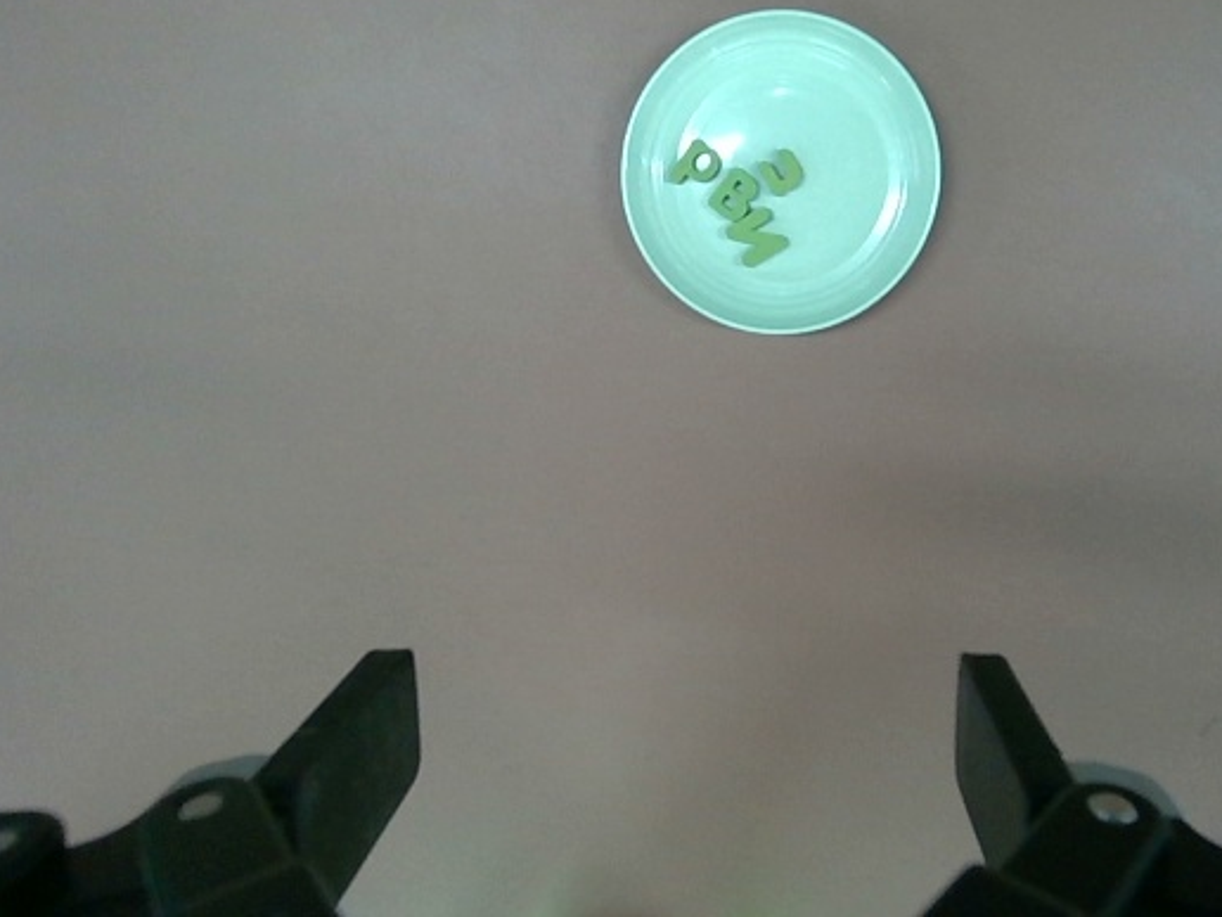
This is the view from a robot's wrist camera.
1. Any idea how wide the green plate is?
7.8 inches
